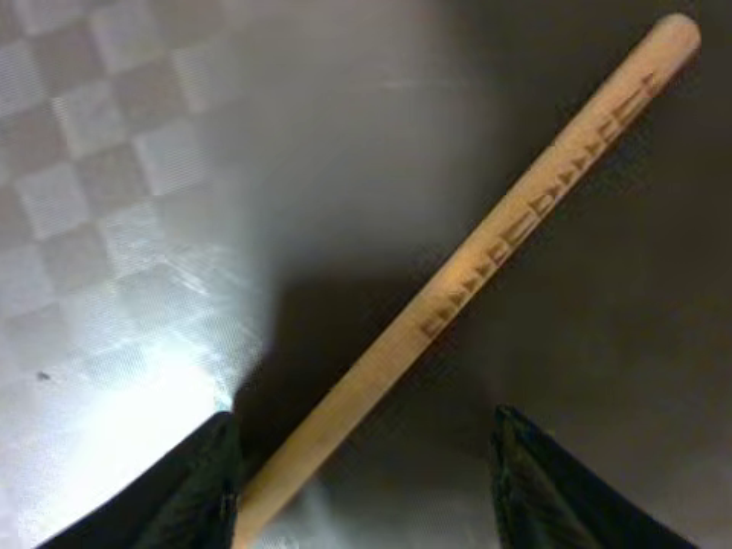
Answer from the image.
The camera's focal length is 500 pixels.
Question: Work out where to send the fingers, relative to themselves, to reach the dark brown serving tray at pixel <726, 380>.
Answer: 7.5 centimetres to the right, 1.1 centimetres up, 0.9 centimetres forward

Question: Work out where to send the fingers, relative to themselves, to reach the thin wooden chopstick at pixel <513, 243>.
Answer: 3.0 centimetres to the right, 3.7 centimetres up, 1.5 centimetres forward

